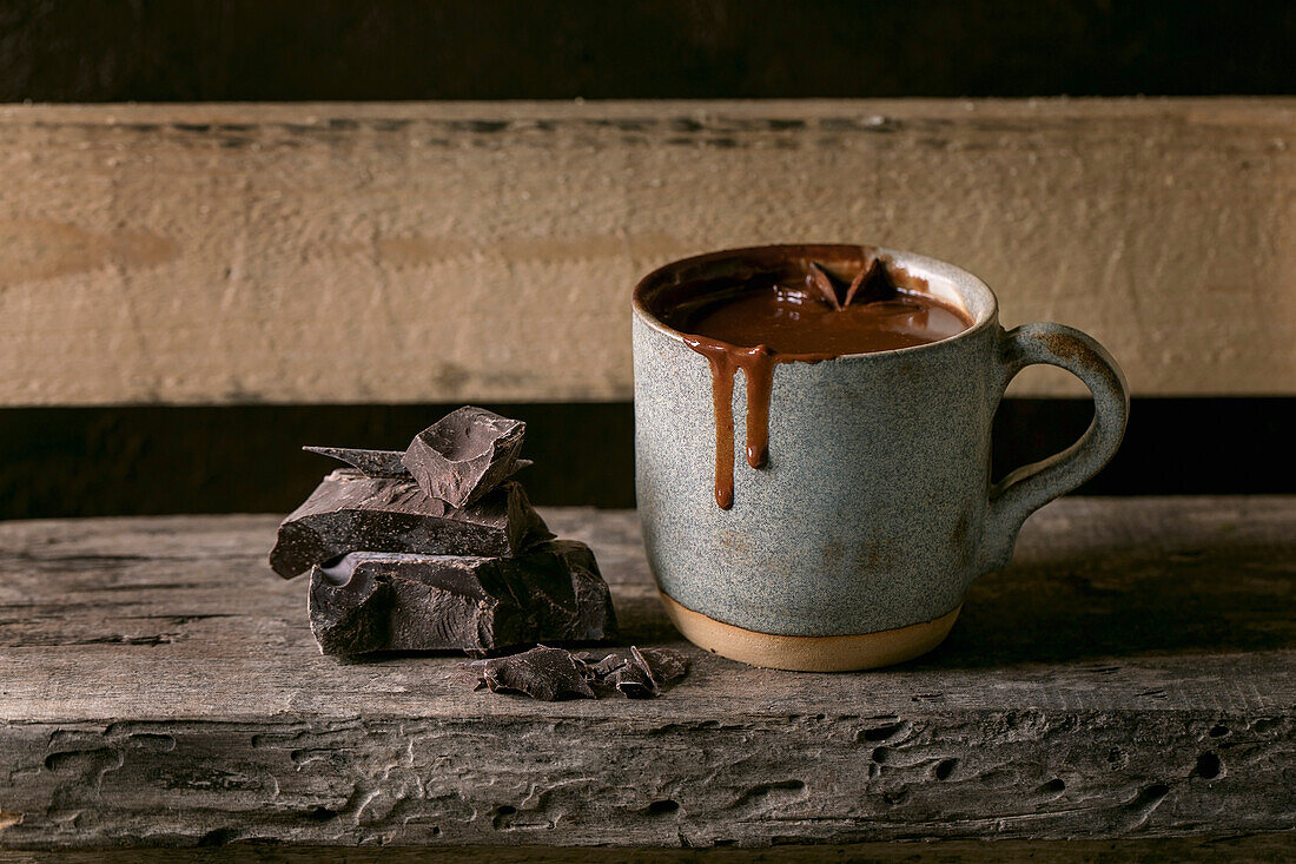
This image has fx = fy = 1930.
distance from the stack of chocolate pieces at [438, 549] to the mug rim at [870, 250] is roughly 13.1 centimeters
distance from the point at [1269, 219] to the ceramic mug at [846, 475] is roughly 19.5 centimeters
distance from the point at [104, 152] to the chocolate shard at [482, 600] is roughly 19.4 centimeters
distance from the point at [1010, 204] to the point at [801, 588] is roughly 16.5 centimeters
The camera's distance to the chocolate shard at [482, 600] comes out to 46.5 centimeters.
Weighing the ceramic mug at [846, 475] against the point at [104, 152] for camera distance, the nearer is the ceramic mug at [846, 475].
